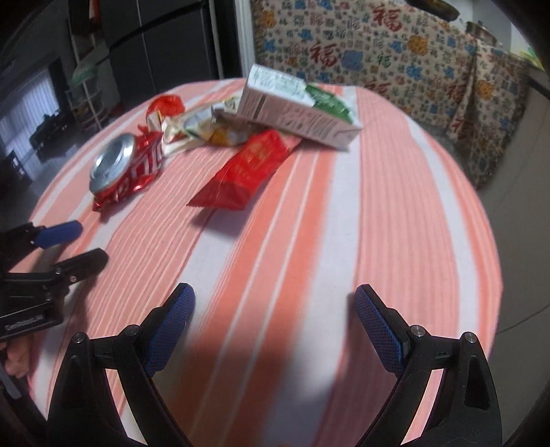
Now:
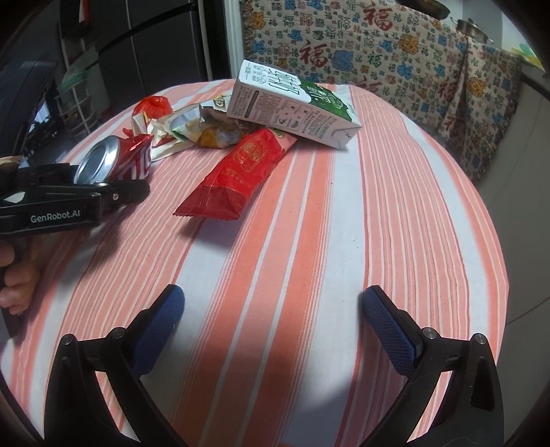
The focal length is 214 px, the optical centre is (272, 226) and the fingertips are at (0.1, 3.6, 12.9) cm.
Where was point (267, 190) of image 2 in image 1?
[271, 186]
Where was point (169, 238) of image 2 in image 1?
[181, 227]
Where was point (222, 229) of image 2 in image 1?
[229, 219]
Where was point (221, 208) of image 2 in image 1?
[229, 201]
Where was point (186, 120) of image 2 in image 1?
[198, 120]
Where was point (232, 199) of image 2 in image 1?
[239, 193]
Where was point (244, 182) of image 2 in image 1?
[251, 178]
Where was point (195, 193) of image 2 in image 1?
[207, 187]
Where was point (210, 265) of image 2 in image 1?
[217, 252]
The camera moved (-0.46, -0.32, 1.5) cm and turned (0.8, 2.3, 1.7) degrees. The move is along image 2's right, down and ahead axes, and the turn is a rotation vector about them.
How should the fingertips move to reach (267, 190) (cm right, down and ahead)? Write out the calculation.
In image 1: (271, 186)
Lens distortion: small
Corrected for the turn = (271, 186) rotated by (-0.8, -2.3, -1.7) degrees = (261, 189)
Shift in x = 261 − 267 = -6 px, too small to triangulate
Estimated depth ≈ 15.9 cm
Right of the camera = (x − centre x) × depth ÷ focal length = (267 − 272) × 15.9 ÷ 214 = -0.4 cm
Down from the camera = (y − centre y) × depth ÷ focal length = (190 − 226) × 15.9 ÷ 214 = -2.7 cm
Offset = (right, down, depth) − fingertips = (-0.4, -2.7, 15.9) − (0.1, 3.6, 12.9) = (-0.5, -6.3, 3.0) cm
Between the fingers? no
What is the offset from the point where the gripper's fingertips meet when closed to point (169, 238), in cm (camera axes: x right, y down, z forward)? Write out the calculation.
In image 1: (181, 227)
Lens distortion: small
Corrected for the turn = (181, 227) rotated by (-0.8, -2.3, -1.7) degrees = (171, 233)
Shift in y = 233 − 238 = -5 px, too small to triangulate
Estimated depth ≈ 13.3 cm
Right of the camera ≈ -7.0 cm
Down from the camera ≈ 0.8 cm
Offset = (right, down, depth) − fingertips = (-7.0, 0.8, 13.3) − (0.1, 3.6, 12.9) = (-7.1, -2.8, 0.4) cm
Between the fingers? no
